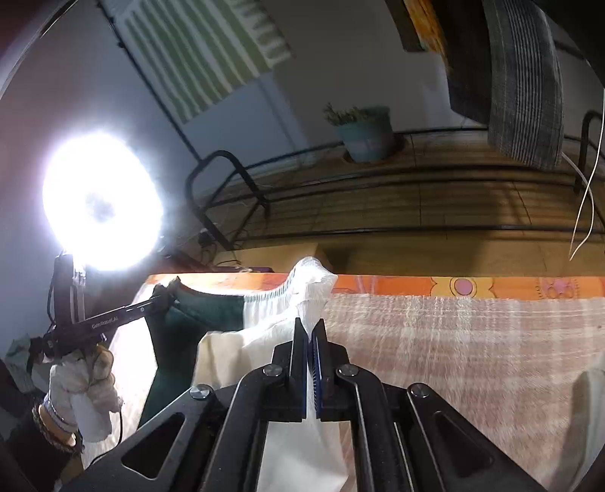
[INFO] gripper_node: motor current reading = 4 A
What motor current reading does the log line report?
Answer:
The log line reports a motor current reading of 4 A.
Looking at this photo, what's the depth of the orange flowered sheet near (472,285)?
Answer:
155mm
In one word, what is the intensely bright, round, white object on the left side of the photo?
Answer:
Light
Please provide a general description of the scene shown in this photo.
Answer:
A dark gripper is positioned over white and dark green fabric, which lies on a pale checked cloth with an orange patterned border. At the left, a gloved hand holds another dark device near a very bright glow. Behind the cloth are a black metal frame, a potted plant and some hanging fabrics.
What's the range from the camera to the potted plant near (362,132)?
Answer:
471mm
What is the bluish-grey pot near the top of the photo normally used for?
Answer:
It is normally used for holding a growing plant.
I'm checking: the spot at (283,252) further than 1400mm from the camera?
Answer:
no
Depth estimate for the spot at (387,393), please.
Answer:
68mm
